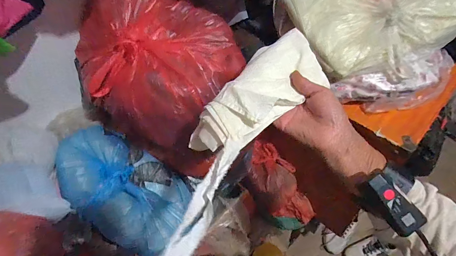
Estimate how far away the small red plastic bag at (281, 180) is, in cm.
79.1
